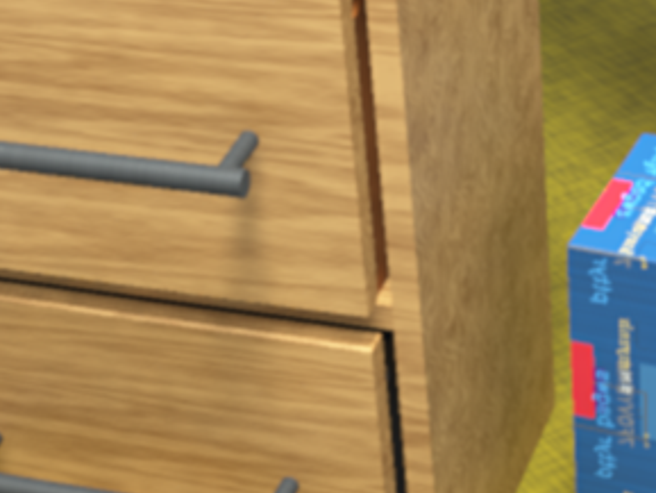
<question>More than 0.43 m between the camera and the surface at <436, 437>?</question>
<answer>yes</answer>
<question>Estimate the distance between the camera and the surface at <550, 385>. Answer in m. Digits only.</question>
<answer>1.137</answer>
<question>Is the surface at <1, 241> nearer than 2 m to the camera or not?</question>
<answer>yes</answer>
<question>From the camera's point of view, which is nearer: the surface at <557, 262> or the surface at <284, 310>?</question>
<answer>surface at <284, 310></answer>
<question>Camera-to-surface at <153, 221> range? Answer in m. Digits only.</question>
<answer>0.926</answer>
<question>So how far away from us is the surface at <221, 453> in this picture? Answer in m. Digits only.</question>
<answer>0.981</answer>
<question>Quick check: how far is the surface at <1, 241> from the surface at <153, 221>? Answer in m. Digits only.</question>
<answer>0.072</answer>
